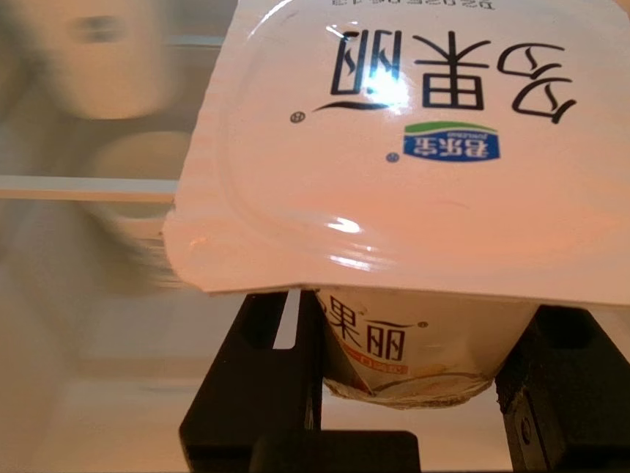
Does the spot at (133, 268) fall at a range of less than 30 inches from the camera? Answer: yes
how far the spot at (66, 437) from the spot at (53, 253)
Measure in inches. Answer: 4.2 inches
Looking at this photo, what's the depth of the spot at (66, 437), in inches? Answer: 11.5 inches
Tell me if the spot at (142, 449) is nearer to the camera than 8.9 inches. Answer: no
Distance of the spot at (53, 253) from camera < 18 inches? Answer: yes
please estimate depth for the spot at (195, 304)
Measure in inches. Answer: 13.5 inches
